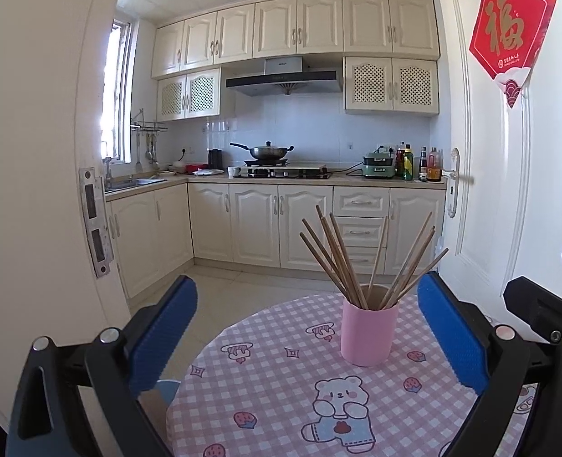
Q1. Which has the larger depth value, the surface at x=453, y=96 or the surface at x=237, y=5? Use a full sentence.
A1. Of the surface at x=453, y=96 and the surface at x=237, y=5, the camera is farther from the surface at x=237, y=5.

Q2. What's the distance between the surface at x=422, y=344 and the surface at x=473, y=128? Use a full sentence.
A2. Measured point to point, the surface at x=422, y=344 and the surface at x=473, y=128 are 27.0in apart.

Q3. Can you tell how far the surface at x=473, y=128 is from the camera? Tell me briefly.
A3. From the lens, the surface at x=473, y=128 is about 27.0in away.

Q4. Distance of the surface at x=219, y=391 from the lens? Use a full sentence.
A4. In camera coordinates, the surface at x=219, y=391 has a depth of 13.3in.

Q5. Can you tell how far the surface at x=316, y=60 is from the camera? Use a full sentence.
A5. The estimated depth of the surface at x=316, y=60 from the camera is 77.2in.

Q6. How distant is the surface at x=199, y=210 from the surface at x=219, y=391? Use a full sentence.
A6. The distance of the surface at x=219, y=391 from the surface at x=199, y=210 is about 81.3in.

